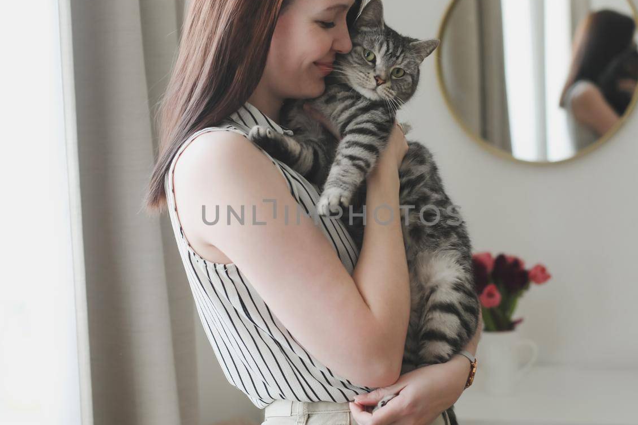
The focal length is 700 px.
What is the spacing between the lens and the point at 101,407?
5.33ft

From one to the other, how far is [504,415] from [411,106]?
1.13 meters

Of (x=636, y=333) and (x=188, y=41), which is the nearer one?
(x=188, y=41)

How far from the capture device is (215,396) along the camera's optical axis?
247cm

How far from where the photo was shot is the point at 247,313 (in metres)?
0.96

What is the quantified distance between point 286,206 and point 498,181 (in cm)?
173

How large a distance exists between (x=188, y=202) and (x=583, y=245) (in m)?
1.86

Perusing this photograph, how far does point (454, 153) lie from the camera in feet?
8.33

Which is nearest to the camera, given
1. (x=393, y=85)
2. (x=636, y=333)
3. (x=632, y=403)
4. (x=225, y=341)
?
(x=225, y=341)

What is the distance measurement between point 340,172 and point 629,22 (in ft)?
5.59

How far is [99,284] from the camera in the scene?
1.61 metres

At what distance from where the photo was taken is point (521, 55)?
2.42 m

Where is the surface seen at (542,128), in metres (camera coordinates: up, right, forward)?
(0.29, 0.77, 2.42)

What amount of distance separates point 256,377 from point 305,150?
1.25 ft

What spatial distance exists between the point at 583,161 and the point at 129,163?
5.16ft

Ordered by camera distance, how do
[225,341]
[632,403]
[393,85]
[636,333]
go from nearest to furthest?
[225,341]
[393,85]
[632,403]
[636,333]

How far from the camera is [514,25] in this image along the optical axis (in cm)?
243

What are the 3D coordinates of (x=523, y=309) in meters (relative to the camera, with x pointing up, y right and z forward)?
(-0.35, 0.73, 2.50)

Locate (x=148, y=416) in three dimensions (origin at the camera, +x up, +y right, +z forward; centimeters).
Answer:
(-47, -39, 161)

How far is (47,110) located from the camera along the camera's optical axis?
1.46 meters

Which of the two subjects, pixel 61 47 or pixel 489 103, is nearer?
pixel 61 47

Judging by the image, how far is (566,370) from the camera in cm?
241

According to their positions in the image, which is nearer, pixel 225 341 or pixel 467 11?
pixel 225 341
